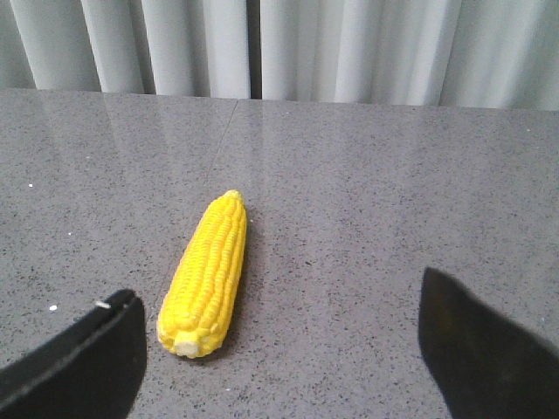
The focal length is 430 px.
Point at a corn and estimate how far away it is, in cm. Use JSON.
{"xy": [196, 310], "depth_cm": 28.8}
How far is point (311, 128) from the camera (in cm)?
60.5
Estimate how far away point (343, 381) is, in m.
0.298
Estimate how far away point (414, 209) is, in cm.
45.4
